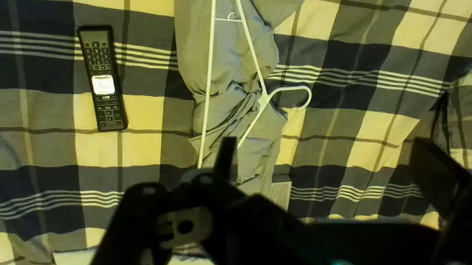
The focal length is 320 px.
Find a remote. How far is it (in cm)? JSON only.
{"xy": [94, 35], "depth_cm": 52.8}
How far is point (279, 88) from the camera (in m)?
0.647
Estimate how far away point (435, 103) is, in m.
0.779
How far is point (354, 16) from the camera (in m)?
0.631
